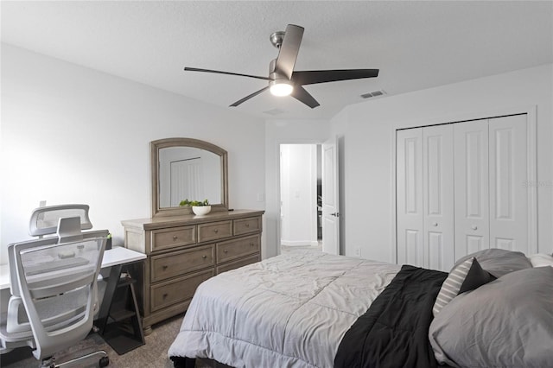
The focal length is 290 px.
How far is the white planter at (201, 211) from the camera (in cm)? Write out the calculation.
Edge pixels: (191, 210), (211, 209)
Actual span ~ 22.8 cm
Apparent span = sqrt((211 - 191)**2 + (210 - 209)**2) = 20 px
Depth = focal length * actual span / apparent span = 290 * 22.8 / 20 = 330.6 cm
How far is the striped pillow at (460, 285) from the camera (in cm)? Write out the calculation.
Edge pixels: (433, 315), (495, 276)
Actual span ~ 35.8 cm
Apparent span = sqrt((495 - 433)**2 + (315 - 276)**2) = 73 px
Depth = focal length * actual span / apparent span = 290 * 35.8 / 73 = 142.2 cm
